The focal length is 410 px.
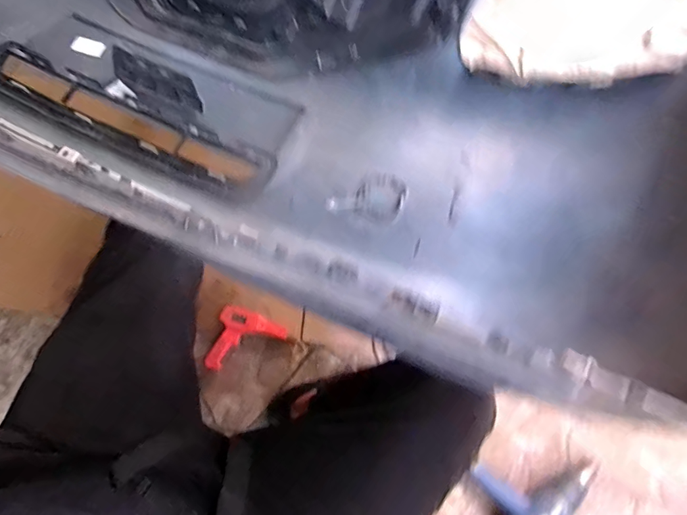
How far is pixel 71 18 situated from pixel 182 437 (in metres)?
0.756

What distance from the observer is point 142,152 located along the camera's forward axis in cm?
60.4

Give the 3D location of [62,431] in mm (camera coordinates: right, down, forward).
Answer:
(-306, 189, 419)

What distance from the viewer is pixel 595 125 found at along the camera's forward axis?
59.9 centimetres

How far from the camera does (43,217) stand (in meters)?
1.018

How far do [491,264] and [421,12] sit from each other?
0.435 metres

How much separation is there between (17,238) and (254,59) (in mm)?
804

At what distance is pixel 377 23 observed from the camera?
0.712 m

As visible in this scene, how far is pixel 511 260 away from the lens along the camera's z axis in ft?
1.836

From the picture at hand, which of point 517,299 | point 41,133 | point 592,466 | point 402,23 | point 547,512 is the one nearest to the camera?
point 517,299

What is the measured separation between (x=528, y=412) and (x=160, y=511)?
90.2 centimetres

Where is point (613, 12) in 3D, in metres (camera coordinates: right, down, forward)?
(0.845, -0.778, 1.416)

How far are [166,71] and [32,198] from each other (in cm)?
67.9

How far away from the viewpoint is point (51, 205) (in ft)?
3.356

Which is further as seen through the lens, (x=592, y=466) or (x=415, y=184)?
(x=592, y=466)

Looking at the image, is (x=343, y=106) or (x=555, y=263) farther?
(x=343, y=106)

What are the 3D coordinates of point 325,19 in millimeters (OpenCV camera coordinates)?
(-33, -411, 715)

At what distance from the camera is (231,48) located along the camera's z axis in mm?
733

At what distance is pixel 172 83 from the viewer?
0.641m

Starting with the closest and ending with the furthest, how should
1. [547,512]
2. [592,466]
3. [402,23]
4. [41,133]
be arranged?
1. [41,133]
2. [402,23]
3. [547,512]
4. [592,466]

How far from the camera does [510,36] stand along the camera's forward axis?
148.3cm

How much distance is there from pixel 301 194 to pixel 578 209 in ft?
1.202

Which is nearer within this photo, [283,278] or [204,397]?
[283,278]
